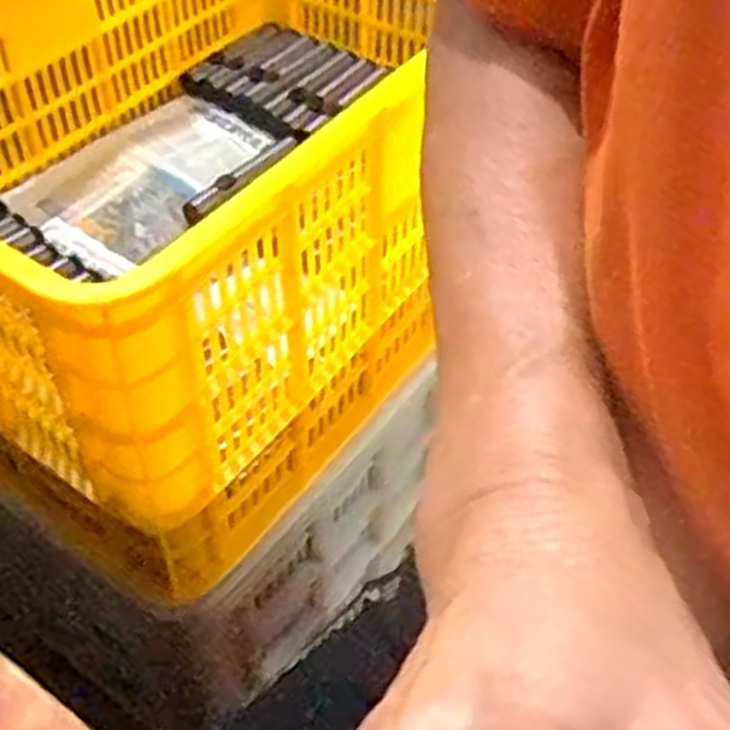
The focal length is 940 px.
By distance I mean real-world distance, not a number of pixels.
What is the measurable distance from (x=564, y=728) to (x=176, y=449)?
17.54 inches

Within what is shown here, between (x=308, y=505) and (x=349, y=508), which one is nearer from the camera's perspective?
(x=308, y=505)

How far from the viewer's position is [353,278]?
0.674m

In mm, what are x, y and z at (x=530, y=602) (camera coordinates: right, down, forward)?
(31, 44, 179)

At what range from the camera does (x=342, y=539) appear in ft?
2.882

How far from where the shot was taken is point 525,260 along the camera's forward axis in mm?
263

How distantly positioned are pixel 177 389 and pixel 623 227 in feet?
1.234

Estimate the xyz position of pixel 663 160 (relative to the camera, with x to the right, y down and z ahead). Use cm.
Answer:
(6.2, -4.3, 19.6)

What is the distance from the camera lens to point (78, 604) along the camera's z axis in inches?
29.11

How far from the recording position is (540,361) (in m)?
0.234

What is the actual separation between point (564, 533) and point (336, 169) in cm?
42.2

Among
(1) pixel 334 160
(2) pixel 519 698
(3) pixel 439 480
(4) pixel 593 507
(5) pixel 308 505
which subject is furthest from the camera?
(5) pixel 308 505

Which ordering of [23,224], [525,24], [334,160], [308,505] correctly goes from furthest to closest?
[23,224], [308,505], [334,160], [525,24]

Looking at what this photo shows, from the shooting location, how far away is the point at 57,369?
1.698 ft

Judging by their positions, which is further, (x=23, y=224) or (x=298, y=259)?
(x=23, y=224)

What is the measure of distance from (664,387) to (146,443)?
1.277 ft

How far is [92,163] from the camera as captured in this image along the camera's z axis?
35.44 inches

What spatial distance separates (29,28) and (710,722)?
81.5 centimetres

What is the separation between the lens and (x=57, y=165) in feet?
2.927

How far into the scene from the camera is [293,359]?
0.646 metres

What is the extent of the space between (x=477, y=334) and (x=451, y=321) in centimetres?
1.3

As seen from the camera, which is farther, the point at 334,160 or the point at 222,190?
the point at 222,190

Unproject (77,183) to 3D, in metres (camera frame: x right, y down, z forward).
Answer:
(-0.275, -0.174, 0.881)
